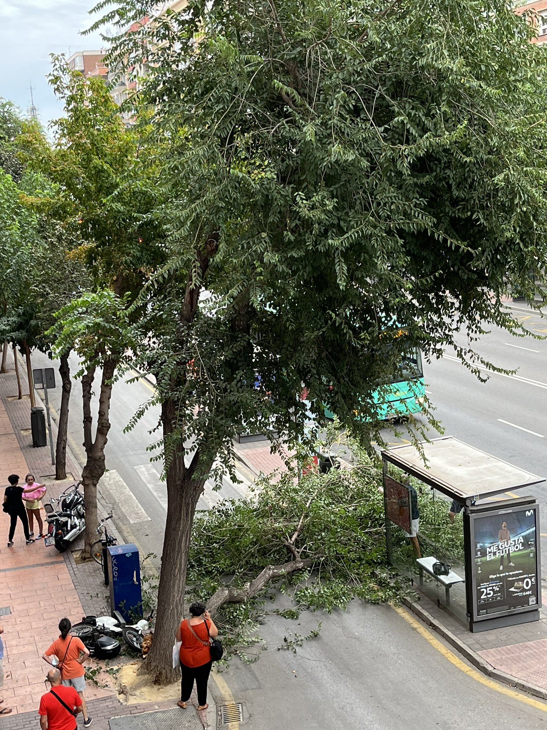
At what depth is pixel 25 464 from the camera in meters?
19.5

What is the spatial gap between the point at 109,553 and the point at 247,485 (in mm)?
5869

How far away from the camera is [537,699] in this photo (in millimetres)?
9239

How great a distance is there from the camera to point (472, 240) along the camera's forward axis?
27.5 feet

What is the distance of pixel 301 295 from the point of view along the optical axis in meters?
8.57

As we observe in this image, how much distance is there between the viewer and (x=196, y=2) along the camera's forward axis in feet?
29.0

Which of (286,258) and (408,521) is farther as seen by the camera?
(408,521)

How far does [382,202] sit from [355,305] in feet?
4.24

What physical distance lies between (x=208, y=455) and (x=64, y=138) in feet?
22.2

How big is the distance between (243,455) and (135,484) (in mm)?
2616

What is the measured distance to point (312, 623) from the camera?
37.1 ft

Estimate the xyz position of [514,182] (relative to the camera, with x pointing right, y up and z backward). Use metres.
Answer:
(2.27, 1.72, -7.66)

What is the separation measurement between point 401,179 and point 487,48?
1743mm

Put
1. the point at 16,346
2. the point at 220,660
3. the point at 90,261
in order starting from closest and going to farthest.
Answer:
the point at 220,660, the point at 90,261, the point at 16,346

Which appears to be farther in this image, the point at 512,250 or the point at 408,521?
the point at 408,521

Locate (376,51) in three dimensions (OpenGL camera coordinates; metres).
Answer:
(1.03, 3.13, -8.16)

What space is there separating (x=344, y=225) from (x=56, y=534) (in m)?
8.98

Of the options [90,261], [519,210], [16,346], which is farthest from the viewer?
[16,346]

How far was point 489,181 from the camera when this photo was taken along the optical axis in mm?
7782

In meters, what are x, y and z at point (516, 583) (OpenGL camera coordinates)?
(3.20, -2.87, -10.73)

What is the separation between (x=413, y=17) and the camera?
7.94 meters

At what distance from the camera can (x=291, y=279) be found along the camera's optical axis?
8.24 m
